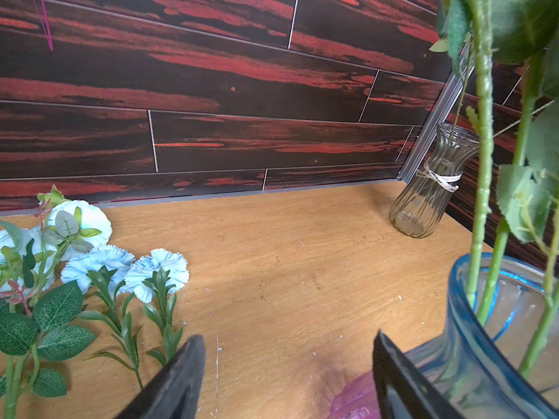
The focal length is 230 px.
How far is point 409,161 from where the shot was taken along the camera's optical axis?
743 mm

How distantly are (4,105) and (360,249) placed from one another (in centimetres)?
56.2

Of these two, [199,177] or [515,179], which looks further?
[199,177]

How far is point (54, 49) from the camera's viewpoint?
0.958 ft

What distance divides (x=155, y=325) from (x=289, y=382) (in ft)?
0.553

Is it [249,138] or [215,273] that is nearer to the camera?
[215,273]

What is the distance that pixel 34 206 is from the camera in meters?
0.379

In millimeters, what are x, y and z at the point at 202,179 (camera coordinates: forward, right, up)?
(481, -156, 57)

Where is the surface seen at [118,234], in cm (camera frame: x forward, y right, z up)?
(36.9, -25.1, -3.7)

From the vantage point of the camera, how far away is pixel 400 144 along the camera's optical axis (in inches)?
27.13

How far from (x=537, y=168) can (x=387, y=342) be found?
121 millimetres

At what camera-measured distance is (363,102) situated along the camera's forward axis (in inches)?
21.37

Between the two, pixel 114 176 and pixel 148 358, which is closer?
pixel 148 358

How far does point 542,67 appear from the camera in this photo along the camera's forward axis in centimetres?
11.9

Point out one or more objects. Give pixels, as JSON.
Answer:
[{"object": "clear glass vase", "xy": [427, 189]}]

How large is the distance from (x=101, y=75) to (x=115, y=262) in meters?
0.237

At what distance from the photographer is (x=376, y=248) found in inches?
18.41

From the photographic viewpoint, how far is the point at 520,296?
0.452ft
